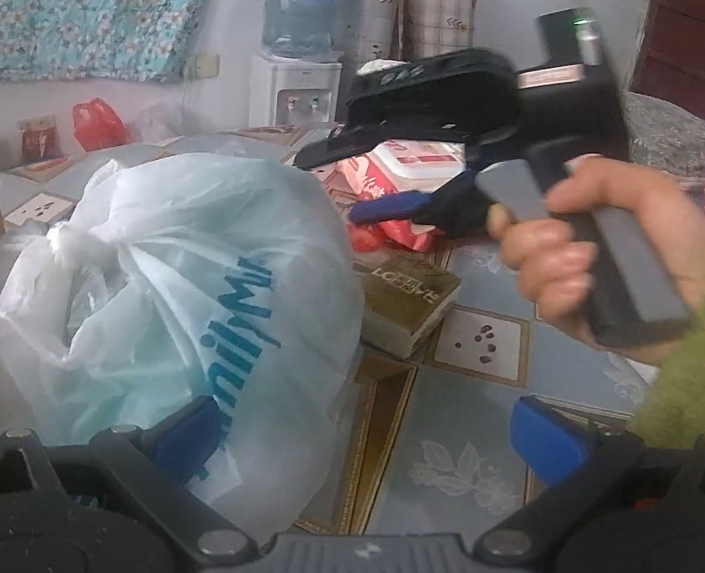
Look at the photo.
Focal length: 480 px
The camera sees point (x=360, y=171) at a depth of 0.431 m.
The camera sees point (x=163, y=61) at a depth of 1.522 m.
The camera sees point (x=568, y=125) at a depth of 0.225 m.
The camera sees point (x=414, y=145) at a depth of 0.448 m.
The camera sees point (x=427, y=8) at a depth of 1.560 m.
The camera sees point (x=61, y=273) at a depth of 0.175 m.
